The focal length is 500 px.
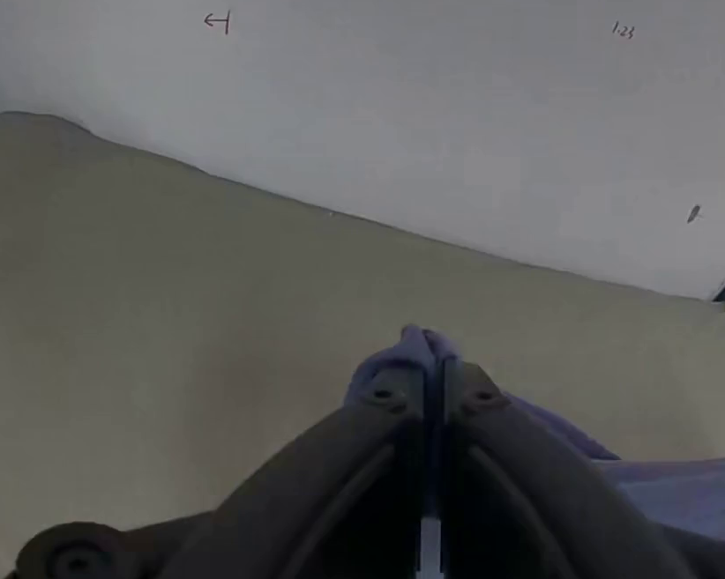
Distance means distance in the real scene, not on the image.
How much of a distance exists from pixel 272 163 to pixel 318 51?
0.230 m

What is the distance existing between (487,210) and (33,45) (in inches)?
37.29

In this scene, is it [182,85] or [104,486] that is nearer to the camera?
[104,486]

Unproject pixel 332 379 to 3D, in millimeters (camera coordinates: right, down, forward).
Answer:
(-38, 114, 630)

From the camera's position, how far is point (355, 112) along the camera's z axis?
0.800 meters

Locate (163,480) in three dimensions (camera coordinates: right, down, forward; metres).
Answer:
(-0.201, 0.201, 0.474)

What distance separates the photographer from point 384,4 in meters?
0.673

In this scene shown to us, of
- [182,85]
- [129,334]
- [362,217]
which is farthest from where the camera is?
[362,217]

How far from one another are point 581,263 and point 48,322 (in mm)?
944

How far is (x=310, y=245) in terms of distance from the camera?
81.5cm

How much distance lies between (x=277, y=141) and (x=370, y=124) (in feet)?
0.563

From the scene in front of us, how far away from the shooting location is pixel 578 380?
72.1 cm

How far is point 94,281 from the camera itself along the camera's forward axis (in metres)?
0.622

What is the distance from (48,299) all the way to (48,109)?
1.694ft

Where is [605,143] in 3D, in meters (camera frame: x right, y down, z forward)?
(0.432, -0.248, 0.790)

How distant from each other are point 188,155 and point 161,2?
0.288 metres

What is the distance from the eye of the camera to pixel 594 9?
63.3 centimetres

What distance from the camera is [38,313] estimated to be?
1.820 ft

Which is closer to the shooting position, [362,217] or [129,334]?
[129,334]

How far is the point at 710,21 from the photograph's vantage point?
2.001ft

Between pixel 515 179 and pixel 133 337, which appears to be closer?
pixel 133 337

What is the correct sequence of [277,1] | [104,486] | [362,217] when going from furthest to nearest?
[362,217] > [277,1] > [104,486]

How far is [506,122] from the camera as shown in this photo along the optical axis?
784mm
